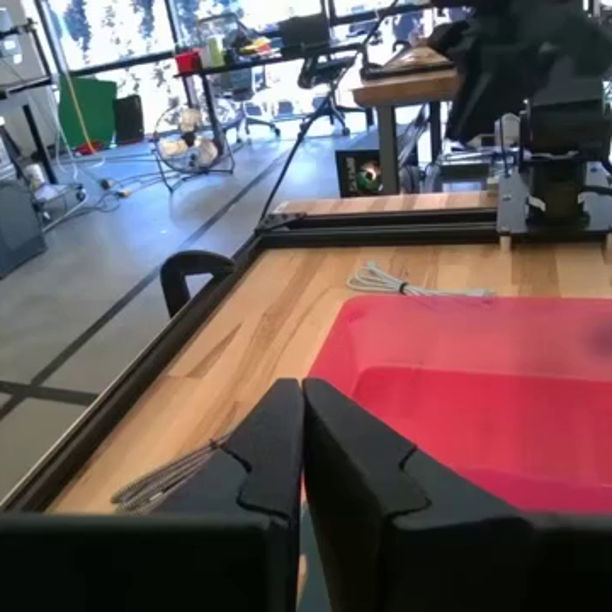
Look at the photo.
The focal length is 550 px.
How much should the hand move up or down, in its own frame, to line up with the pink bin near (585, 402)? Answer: down by 0.148 meters
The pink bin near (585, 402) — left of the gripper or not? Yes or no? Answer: no
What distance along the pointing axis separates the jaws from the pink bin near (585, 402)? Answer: ~0.266 meters
